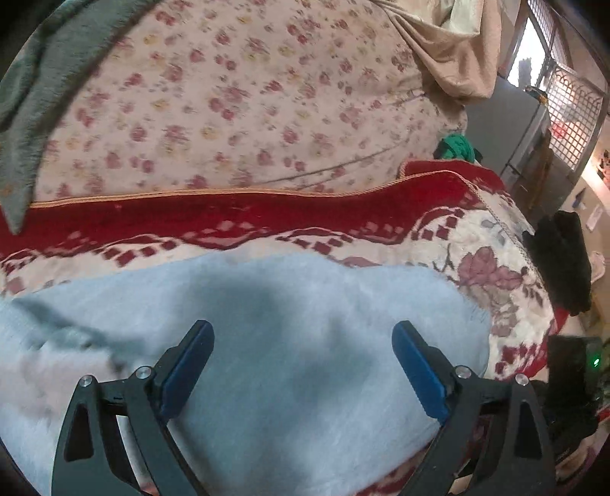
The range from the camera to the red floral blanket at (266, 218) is 37.2 cm.
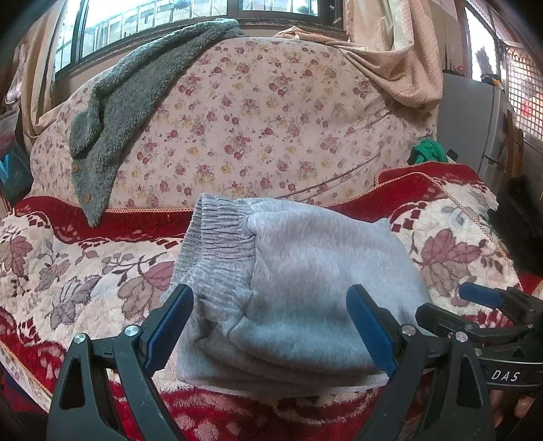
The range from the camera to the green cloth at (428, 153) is 51.8 cm.
